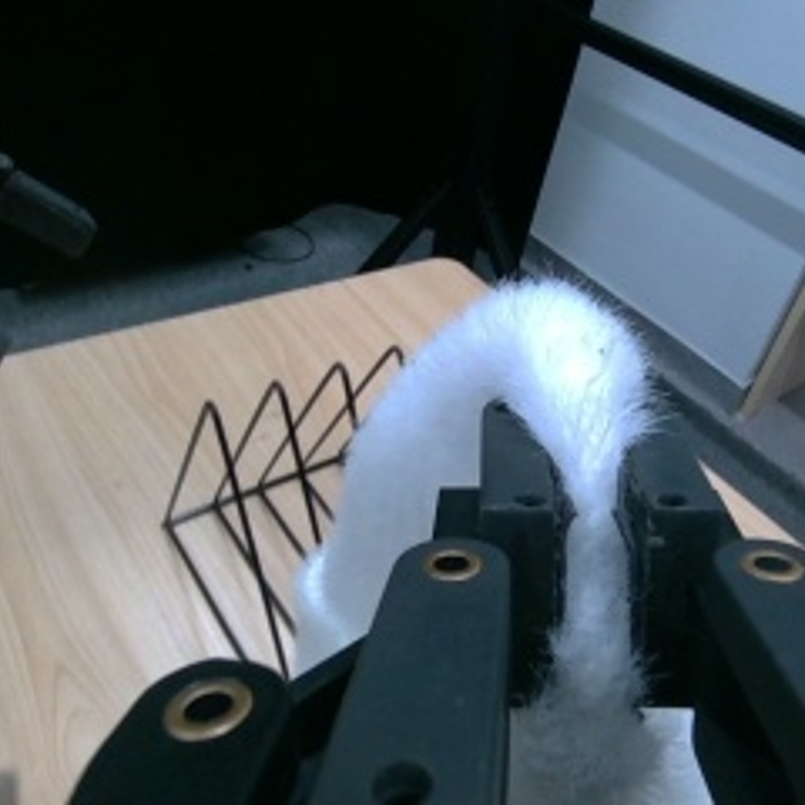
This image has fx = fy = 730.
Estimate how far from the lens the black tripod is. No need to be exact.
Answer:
It's about 1448 millimeters away.
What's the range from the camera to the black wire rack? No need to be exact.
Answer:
Approximately 485 millimeters.
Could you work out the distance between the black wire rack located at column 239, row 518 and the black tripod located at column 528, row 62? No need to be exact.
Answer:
Around 1246 millimeters.
